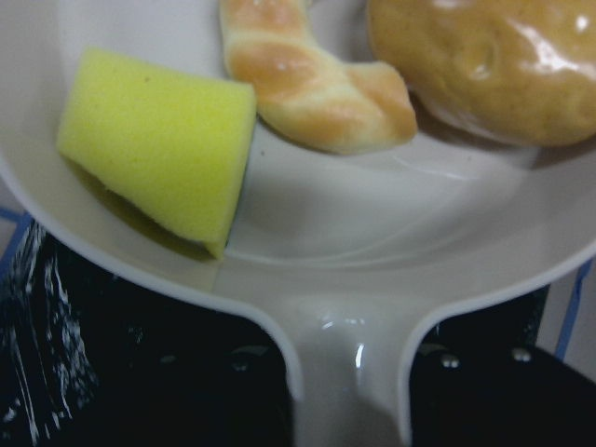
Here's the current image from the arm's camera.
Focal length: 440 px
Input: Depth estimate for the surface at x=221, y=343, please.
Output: Depth: 14.0 centimeters.
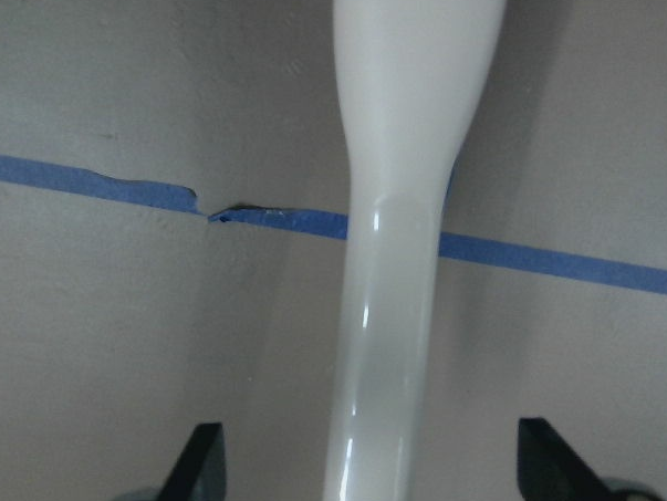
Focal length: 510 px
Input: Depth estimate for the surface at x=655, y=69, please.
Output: Depth: 16.5 centimeters.
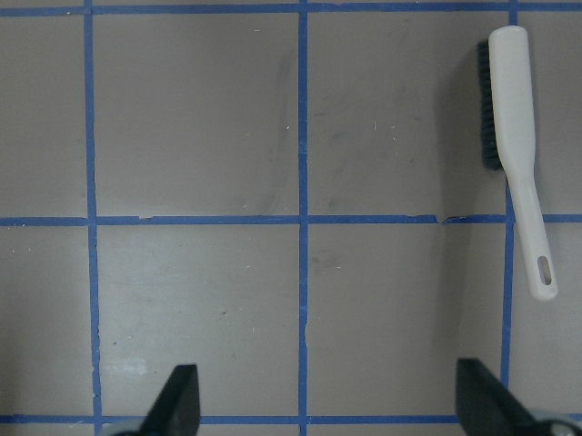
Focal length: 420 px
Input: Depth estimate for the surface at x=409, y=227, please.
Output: Depth: 48.6 centimeters.
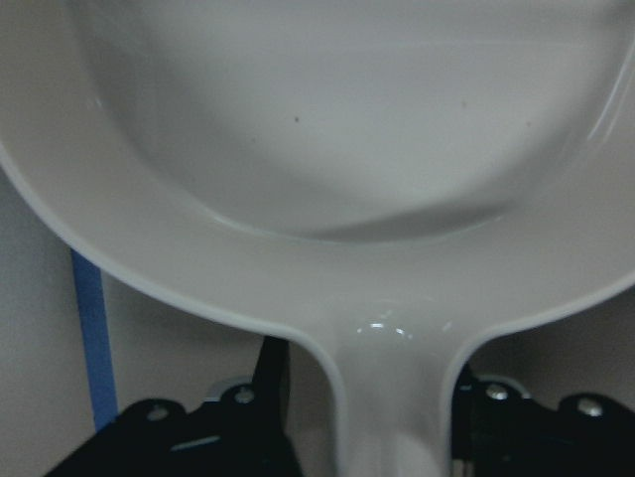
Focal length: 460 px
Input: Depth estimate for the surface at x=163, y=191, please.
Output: Depth: 16.1 centimeters.
